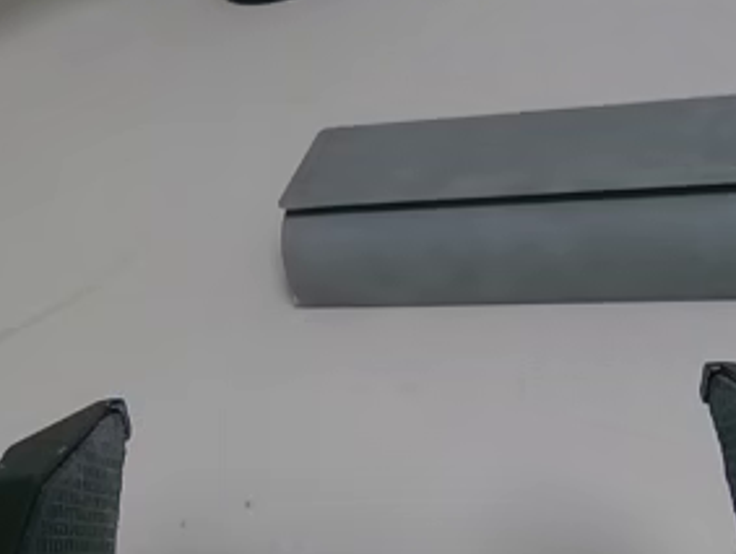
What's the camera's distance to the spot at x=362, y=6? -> 44.9cm
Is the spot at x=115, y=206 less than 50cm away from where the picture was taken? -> Yes
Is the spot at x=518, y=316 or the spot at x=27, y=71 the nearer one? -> The spot at x=518, y=316
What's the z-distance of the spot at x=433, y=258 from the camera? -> 26.2cm
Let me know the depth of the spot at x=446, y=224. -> 25.8cm
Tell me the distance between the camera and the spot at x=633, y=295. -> 25.4cm
